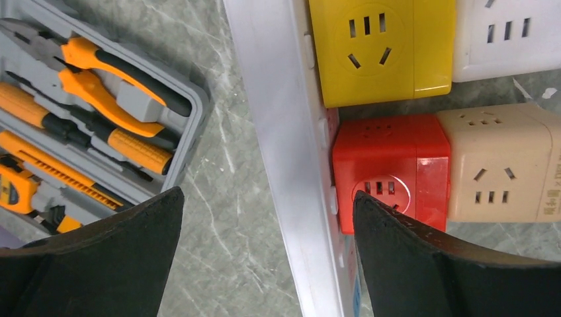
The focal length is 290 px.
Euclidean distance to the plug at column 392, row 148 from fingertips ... 0.07 m
